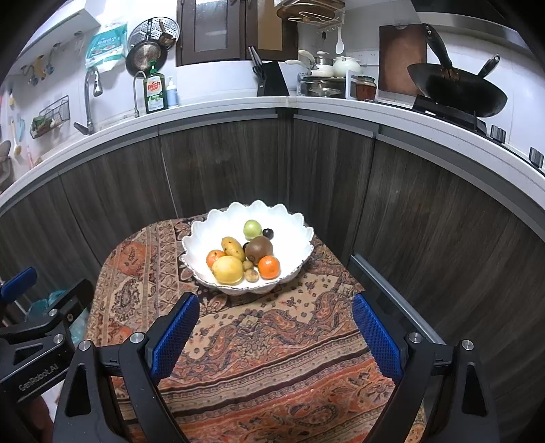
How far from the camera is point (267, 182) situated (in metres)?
0.784

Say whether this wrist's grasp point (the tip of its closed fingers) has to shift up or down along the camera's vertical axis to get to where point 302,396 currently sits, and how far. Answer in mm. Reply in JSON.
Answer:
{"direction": "down", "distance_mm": 198}

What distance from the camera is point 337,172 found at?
0.533 metres

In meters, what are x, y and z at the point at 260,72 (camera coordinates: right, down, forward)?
(-0.082, -0.883, 0.894)

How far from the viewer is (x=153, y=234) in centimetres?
55.5

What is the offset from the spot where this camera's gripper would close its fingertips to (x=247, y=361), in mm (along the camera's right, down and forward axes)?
(-46, 165, 160)

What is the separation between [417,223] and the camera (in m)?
0.347

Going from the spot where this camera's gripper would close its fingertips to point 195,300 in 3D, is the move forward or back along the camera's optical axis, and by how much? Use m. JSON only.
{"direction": "back", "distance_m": 0.023}

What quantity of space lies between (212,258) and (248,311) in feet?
0.451

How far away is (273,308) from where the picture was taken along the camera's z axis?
0.374m

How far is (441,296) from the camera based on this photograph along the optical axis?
12.44 inches

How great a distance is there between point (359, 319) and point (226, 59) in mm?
1319

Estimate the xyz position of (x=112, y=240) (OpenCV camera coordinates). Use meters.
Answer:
(-0.611, 0.020, 0.612)

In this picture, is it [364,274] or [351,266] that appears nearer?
[364,274]

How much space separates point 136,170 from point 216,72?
2.511 feet

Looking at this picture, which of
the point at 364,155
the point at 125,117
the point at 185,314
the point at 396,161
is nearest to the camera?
the point at 185,314

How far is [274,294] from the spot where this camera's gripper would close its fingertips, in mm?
281

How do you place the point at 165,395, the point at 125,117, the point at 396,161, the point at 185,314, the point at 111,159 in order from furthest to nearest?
the point at 125,117, the point at 111,159, the point at 396,161, the point at 165,395, the point at 185,314

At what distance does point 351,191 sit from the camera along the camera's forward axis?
1.642 feet

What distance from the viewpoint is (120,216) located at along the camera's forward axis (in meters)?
0.588

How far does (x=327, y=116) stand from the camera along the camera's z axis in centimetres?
48.5

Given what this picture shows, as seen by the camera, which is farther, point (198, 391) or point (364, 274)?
point (364, 274)

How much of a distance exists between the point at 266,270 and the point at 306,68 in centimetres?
120.8

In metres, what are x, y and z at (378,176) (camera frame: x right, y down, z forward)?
(0.226, -0.129, 0.411)

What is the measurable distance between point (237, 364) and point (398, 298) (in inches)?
15.65

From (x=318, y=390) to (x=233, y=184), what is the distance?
67.0cm
